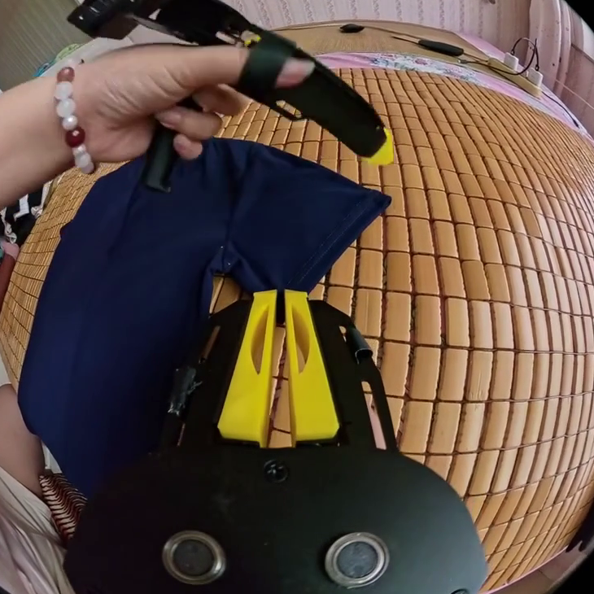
Is point (272, 204) set back farther from the camera than point (463, 418)? Answer yes or no.
Yes.
Distance from point (482, 315) to point (405, 229)?
Approx. 9.8 cm.
How much distance separates the camera from point (234, 428)?
Approx. 5.8 cm.
Point (405, 229) and point (295, 305): which one is nearer to the camera?
Point (295, 305).
distance camera point (482, 315)
Approx. 15.2 cm.
Estimate the camera's range to point (176, 357).
Approx. 18.6 cm.
how far point (272, 204) from point (176, 357)
Approx. 17.5 cm.
